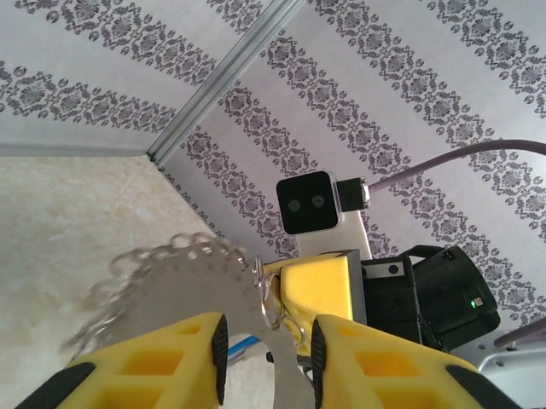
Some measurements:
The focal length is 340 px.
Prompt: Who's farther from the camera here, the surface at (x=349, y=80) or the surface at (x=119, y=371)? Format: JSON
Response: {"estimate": "surface at (x=349, y=80)"}

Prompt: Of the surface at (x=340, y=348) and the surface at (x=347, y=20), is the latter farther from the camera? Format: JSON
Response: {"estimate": true}

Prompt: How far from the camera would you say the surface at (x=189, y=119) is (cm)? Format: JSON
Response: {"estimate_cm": 73.8}

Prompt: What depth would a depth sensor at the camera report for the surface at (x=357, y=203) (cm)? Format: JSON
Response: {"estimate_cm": 23.5}

